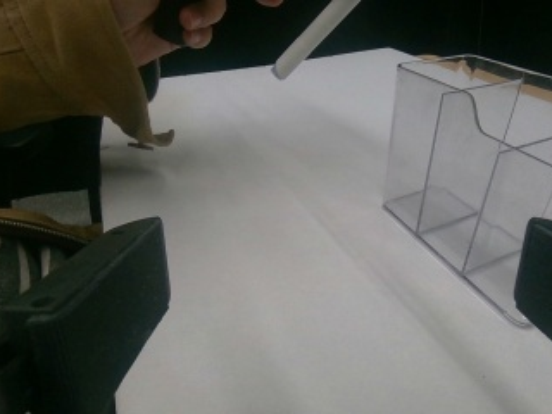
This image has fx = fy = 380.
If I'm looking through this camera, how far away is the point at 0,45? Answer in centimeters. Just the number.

24.3

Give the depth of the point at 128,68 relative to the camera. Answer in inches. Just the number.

9.9

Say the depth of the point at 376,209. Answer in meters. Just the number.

0.269

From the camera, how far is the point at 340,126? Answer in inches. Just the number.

15.6

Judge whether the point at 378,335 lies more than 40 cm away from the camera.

No

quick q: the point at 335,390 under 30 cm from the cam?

Yes

